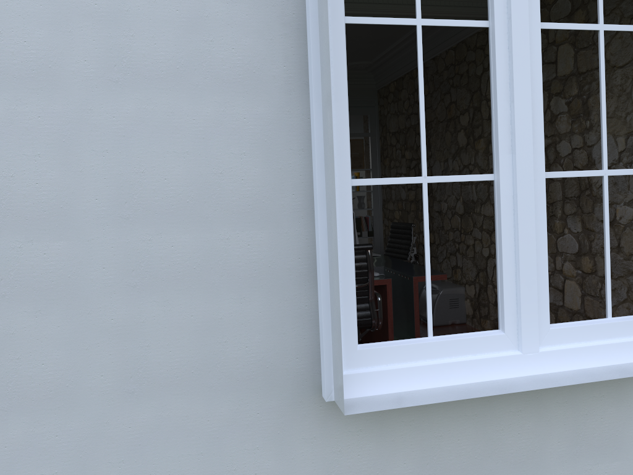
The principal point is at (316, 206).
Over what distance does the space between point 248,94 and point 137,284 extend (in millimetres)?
738

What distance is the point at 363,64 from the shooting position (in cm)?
704

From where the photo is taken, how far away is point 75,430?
1.77 m

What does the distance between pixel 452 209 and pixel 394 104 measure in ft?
6.64

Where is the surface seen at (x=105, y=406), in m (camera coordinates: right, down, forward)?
(-0.69, 0.65, 1.79)

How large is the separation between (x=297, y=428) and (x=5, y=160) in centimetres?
131

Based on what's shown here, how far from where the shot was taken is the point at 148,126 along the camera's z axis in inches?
70.9

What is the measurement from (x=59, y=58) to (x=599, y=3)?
1.93m

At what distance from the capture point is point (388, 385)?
1.86 meters

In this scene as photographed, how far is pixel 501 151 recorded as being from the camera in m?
1.95

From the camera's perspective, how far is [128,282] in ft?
5.89

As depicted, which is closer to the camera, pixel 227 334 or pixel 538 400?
pixel 227 334

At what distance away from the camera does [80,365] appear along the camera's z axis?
177 cm

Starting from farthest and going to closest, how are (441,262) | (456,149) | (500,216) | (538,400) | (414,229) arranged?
(414,229), (441,262), (456,149), (538,400), (500,216)

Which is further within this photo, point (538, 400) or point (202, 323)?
point (538, 400)

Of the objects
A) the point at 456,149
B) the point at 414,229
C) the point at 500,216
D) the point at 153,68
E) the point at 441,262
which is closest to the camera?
the point at 153,68

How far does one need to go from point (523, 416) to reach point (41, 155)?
1974mm

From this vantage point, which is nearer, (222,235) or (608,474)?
(222,235)

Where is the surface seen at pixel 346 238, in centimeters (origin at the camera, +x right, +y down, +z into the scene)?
(10, 11, 183)

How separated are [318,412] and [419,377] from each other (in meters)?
0.38

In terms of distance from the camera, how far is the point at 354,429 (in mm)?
1974

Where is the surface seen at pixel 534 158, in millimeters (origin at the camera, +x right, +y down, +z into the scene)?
(789, -174, 1981)

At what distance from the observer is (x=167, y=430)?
6.00ft
